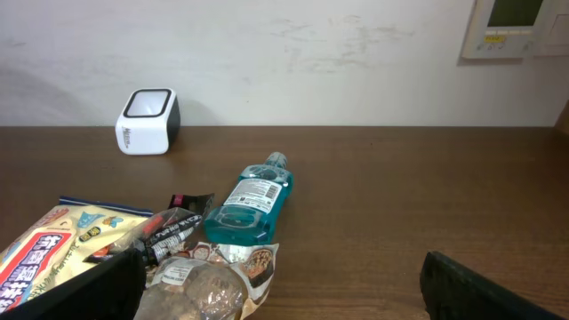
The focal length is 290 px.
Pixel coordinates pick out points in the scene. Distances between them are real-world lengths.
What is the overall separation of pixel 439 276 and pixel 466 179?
17.11 inches

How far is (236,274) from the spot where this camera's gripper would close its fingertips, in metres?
0.177

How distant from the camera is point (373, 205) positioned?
0.391 meters

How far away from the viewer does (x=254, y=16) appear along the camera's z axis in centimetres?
53.0

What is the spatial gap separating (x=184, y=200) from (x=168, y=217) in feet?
0.176

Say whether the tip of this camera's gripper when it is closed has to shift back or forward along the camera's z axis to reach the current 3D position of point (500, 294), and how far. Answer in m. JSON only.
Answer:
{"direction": "back", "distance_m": 0.030}

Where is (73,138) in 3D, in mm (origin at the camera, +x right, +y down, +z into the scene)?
(-430, -43, 589)

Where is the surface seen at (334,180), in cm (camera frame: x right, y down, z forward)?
(8.1, 3.2, 44.6)

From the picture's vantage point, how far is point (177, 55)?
1.864 ft

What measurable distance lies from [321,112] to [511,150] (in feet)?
1.186

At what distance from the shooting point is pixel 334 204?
39.5 cm

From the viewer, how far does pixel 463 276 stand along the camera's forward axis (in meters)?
0.074

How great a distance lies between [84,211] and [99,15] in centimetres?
40.7

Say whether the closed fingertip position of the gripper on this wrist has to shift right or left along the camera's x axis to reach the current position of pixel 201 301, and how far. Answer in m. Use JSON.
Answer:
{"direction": "left", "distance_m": 0.065}

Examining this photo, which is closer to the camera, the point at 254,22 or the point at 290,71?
the point at 254,22

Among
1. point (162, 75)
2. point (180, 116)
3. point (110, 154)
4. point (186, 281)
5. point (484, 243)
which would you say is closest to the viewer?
point (186, 281)

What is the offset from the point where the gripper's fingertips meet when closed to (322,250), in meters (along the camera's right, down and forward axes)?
(0.045, 0.067, 0.229)

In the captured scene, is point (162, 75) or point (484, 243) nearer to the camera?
point (484, 243)

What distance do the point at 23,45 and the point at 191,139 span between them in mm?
378

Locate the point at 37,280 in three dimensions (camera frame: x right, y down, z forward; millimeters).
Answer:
(-214, 106, 250)

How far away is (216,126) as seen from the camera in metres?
0.633

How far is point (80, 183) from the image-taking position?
445mm

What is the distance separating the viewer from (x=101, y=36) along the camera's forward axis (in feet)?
1.814

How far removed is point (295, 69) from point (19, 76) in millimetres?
577

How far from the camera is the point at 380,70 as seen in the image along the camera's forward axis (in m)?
0.571

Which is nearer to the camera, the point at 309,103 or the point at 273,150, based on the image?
the point at 273,150

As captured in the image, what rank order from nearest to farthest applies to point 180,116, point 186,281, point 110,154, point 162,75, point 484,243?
point 186,281, point 484,243, point 110,154, point 162,75, point 180,116
